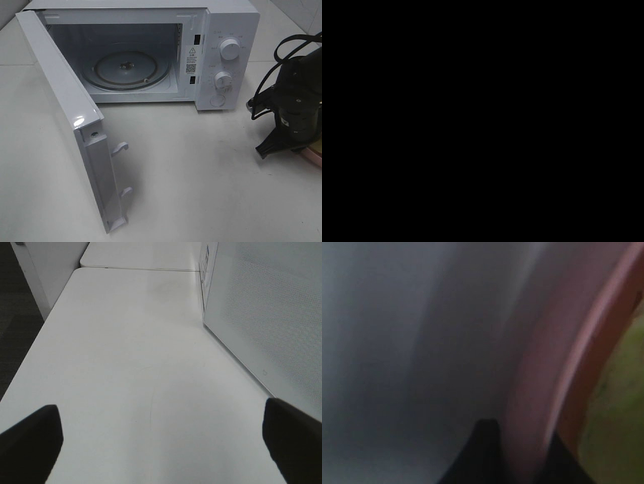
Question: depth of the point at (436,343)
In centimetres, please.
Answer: 12.4

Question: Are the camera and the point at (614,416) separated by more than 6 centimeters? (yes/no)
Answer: Yes

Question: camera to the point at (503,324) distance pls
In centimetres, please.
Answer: 13.2

